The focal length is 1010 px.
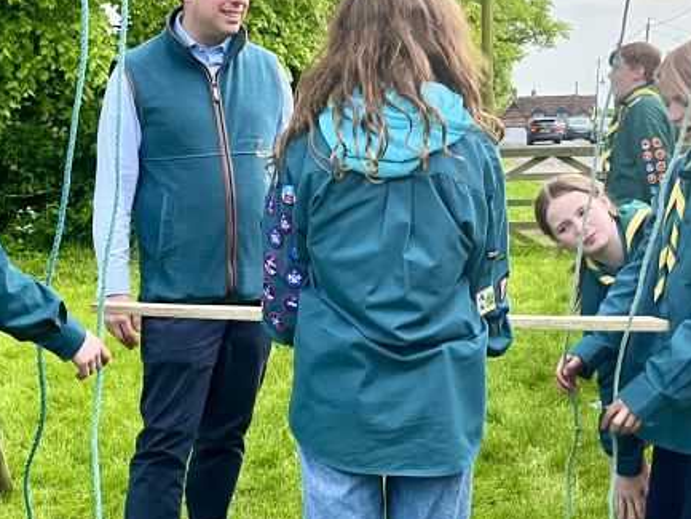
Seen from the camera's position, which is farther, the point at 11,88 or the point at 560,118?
the point at 560,118

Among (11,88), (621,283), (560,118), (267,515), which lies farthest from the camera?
(560,118)

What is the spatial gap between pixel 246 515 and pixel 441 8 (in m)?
2.70

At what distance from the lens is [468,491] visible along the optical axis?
7.14 feet

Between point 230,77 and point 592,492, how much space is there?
2447 mm

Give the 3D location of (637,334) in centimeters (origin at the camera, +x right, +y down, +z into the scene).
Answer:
(81, 21, 285)

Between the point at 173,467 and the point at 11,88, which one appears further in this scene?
the point at 11,88

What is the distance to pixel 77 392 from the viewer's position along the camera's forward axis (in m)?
5.77

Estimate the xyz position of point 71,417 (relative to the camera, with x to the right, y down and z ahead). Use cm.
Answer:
(-148, 85, 537)

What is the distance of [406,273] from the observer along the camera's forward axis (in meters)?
1.94

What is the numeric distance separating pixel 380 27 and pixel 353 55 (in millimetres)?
79

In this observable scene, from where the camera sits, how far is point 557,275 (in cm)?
935

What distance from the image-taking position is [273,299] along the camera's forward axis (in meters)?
2.20

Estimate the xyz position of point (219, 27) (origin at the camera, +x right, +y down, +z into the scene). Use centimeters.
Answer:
(-39, -72, 314)

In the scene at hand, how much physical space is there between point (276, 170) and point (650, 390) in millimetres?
1084

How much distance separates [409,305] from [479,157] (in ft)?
1.09

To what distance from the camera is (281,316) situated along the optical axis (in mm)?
2210

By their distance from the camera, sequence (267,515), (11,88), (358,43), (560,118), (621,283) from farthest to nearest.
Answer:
(560,118) → (11,88) → (267,515) → (621,283) → (358,43)

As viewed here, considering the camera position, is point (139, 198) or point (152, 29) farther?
point (152, 29)

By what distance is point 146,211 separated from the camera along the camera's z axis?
3196mm

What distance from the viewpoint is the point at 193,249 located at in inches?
125

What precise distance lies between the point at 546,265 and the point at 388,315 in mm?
8214

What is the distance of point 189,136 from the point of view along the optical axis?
3.15m
